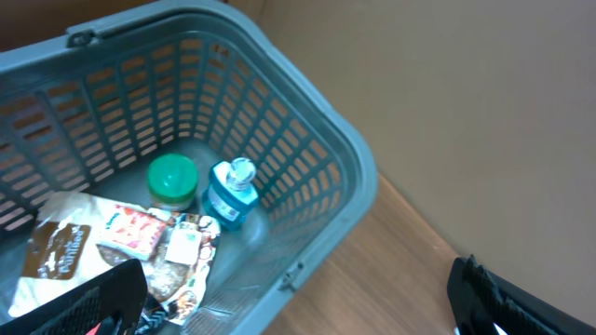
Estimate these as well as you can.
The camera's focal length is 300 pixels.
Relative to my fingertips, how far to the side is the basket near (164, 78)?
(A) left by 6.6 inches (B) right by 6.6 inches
(A)
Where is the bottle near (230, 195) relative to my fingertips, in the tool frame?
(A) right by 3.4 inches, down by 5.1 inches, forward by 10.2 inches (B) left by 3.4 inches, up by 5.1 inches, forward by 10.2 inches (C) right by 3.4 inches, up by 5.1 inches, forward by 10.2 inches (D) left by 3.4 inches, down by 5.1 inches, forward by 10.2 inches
(D)
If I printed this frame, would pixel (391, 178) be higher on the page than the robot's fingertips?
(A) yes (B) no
(A)
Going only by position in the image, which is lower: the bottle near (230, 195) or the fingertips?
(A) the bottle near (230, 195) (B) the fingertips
(B)
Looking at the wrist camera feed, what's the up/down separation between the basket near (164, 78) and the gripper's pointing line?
up by 0.3 inches
